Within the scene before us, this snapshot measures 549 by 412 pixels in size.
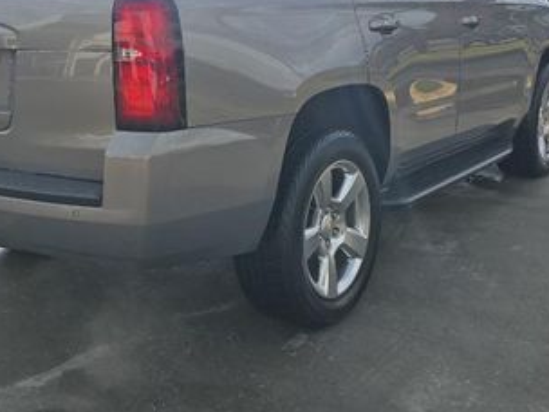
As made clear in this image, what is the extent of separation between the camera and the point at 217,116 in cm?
272

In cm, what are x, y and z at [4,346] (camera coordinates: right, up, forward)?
(-112, -58, 328)

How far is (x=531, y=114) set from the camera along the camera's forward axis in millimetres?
5597

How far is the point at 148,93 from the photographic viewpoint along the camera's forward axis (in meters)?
2.55

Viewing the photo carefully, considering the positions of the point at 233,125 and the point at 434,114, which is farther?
the point at 434,114

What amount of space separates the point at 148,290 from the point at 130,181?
1.40m

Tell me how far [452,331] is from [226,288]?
105 cm

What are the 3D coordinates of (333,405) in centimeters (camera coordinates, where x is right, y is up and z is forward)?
(20, -69, 291)

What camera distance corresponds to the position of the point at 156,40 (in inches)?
99.8

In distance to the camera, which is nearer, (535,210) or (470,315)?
(470,315)

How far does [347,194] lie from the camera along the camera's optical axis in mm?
3499

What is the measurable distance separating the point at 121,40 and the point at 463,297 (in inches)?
82.1

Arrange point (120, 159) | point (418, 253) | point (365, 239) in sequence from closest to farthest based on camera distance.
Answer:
point (120, 159) → point (365, 239) → point (418, 253)

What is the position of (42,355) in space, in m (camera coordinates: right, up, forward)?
(-0.94, -0.60, 3.21)

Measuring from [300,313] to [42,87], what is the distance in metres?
1.38

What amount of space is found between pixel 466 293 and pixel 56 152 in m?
2.06

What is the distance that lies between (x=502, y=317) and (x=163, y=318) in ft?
4.80

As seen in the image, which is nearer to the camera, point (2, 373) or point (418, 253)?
point (2, 373)

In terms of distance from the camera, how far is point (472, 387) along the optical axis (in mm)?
3059

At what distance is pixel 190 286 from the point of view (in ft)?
12.8

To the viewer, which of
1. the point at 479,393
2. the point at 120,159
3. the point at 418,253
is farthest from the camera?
the point at 418,253

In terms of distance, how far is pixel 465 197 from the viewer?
214 inches

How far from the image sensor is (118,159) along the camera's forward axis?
100 inches
